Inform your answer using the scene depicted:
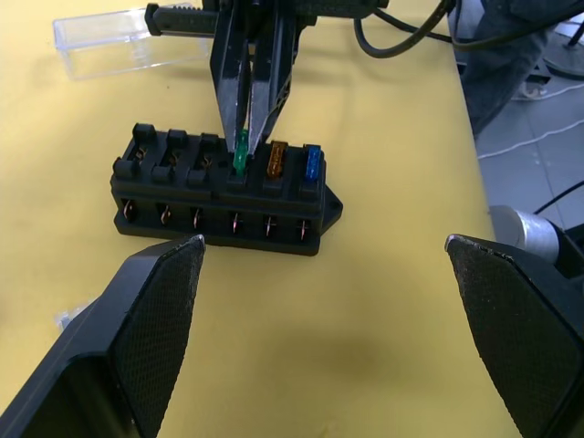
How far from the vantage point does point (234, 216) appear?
0.517ft

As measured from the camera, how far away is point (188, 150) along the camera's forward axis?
0.162 metres

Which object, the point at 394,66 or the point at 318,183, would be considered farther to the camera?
the point at 394,66

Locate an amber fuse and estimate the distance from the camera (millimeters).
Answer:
(275, 159), 151 millimeters

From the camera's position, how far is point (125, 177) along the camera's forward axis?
15.3 centimetres

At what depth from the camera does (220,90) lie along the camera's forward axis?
0.503 feet

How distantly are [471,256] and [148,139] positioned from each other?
140 millimetres

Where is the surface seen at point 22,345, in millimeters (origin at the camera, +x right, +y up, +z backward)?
(-108, -51, -142)

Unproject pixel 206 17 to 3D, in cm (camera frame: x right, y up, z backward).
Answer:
(-4.3, 10.3, -18.2)

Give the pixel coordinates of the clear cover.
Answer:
[100,42]

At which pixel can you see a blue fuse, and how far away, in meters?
(312, 162), 0.151 meters

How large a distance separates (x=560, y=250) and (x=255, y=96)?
0.352 m

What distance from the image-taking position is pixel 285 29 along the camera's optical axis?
0.156 m

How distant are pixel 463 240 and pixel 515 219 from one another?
1.055 feet

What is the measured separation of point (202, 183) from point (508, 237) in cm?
33.4

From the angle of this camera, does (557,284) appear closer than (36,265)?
Yes

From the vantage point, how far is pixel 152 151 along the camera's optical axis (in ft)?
0.531

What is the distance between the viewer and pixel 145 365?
65 millimetres

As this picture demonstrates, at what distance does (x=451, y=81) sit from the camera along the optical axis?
10.15 inches

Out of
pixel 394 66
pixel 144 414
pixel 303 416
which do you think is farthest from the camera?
pixel 394 66
